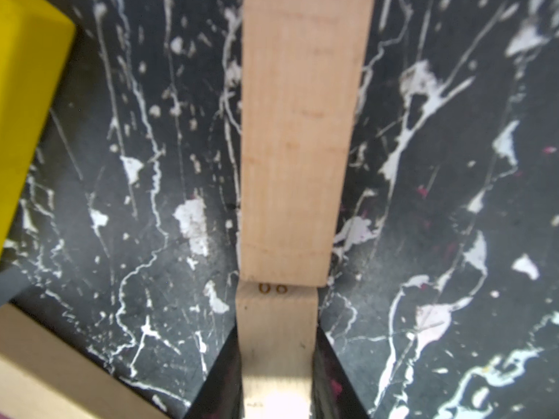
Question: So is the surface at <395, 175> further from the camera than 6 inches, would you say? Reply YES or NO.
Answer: NO

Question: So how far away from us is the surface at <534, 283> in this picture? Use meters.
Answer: Looks like 0.08 meters.

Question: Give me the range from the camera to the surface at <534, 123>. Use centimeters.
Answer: 6 centimeters, roughly.

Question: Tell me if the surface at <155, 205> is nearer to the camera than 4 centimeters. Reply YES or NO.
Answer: NO

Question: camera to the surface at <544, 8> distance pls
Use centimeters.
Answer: Somewhere near 5 centimeters.

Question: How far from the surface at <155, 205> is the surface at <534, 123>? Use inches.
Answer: ~4 inches

